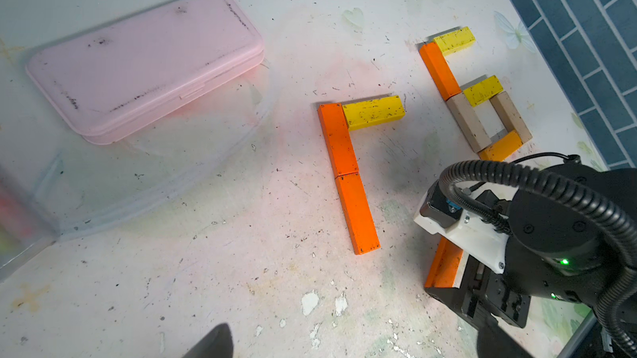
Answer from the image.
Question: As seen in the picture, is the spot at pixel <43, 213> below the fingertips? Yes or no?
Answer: No

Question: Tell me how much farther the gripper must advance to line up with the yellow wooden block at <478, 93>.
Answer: 388 millimeters

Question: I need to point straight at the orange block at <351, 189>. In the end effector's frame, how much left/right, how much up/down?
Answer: Left 4 millimeters / down 72 millimeters

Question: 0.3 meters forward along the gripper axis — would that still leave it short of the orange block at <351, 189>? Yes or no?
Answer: No

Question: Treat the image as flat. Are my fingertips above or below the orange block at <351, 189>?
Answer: Below

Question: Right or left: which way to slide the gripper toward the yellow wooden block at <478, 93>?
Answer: Right

